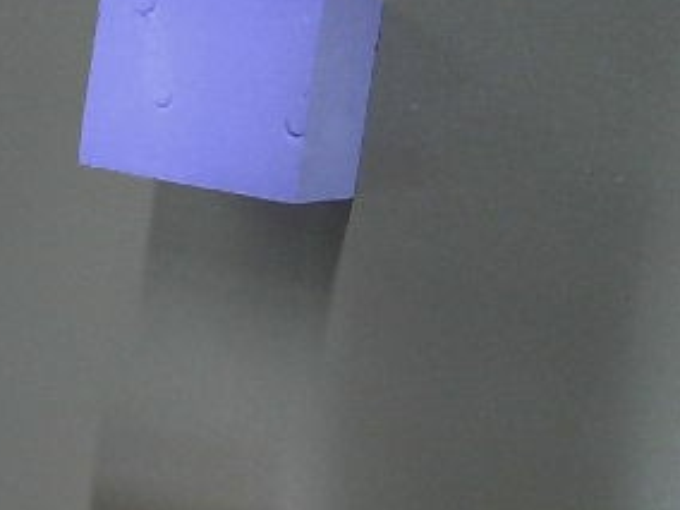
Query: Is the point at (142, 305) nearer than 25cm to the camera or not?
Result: No
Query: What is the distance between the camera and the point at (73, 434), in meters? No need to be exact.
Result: 0.37
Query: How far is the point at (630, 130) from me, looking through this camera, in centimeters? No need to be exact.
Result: 31
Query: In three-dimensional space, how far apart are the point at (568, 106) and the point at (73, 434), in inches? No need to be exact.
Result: 8
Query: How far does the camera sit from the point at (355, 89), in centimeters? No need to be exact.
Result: 31
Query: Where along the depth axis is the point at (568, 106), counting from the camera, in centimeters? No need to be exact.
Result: 32
